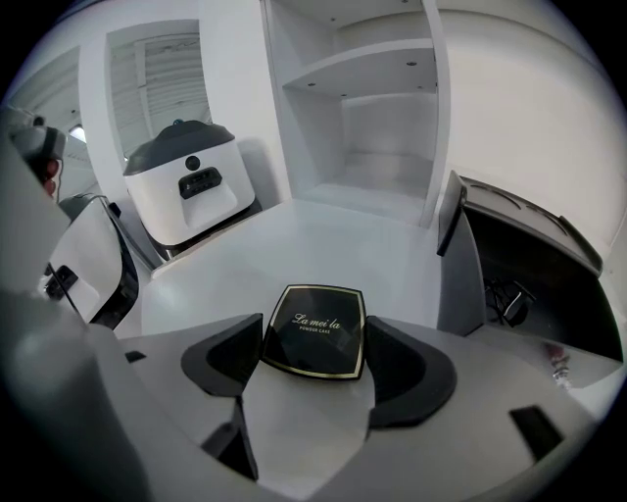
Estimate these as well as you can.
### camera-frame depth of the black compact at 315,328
In this image, the depth of the black compact at 315,328 is roughly 0.096 m.

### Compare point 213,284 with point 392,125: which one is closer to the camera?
Of point 213,284 and point 392,125, the lower depth value goes to point 213,284.

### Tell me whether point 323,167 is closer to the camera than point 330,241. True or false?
False.

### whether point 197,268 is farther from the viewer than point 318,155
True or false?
False.

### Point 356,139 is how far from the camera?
Point 356,139 lies at roughly 0.376 m from the camera.

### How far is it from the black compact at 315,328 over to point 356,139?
Straight-line distance, the black compact at 315,328 to point 356,139: 0.485 m.

